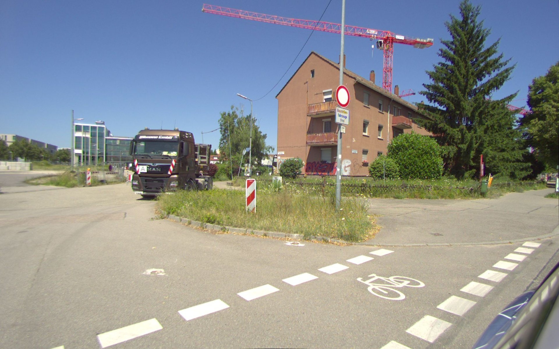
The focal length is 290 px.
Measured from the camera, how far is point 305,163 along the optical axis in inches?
1156

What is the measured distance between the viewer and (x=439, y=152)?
2662 centimetres

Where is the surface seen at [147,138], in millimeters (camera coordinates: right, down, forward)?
(-6015, -1490, 13590)

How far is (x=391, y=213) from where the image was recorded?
30.2 feet

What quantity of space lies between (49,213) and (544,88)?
2411 inches

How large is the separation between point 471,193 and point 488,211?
6.47 meters

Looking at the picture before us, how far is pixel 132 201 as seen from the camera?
1332 centimetres

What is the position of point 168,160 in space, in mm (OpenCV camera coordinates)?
(-5012, -476, 13543)

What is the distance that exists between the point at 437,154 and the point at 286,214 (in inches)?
924

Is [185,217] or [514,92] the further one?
[514,92]

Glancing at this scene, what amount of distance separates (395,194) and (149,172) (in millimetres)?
12369

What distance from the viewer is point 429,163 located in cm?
2541

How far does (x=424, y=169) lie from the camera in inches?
997

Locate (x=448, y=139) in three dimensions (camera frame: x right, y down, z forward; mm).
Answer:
(16673, -2961, 27906)

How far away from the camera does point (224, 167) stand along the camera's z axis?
35.1 metres

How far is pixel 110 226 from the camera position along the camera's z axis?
301 inches

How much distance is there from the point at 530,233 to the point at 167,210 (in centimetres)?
964

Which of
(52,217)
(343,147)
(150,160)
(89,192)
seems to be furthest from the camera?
(343,147)

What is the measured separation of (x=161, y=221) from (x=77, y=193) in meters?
11.7

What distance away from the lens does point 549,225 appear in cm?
754

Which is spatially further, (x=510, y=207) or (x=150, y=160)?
(x=150, y=160)

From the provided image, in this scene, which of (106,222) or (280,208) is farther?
(106,222)

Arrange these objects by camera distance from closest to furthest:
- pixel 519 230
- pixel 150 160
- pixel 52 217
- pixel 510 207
pixel 519 230
pixel 52 217
pixel 510 207
pixel 150 160
